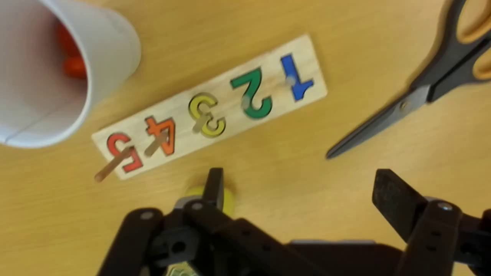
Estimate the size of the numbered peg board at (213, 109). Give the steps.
Actual span ≈ 21.8 cm
Opposite edges: (103, 157), (319, 64)
Span in the image = √((319 − 103)² + (157 − 64)²) = 235 px
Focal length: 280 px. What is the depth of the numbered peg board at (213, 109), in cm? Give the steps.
Depth = focal length × actual span ÷ span in the image = 280 × 21.8 ÷ 235 = 26.0 cm
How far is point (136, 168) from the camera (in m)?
0.277
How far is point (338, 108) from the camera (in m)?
0.259
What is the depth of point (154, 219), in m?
0.105
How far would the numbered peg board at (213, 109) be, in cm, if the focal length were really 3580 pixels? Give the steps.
Depth = focal length × actual span ÷ span in the image = 3580 × 21.8 ÷ 235 = 332.1 cm
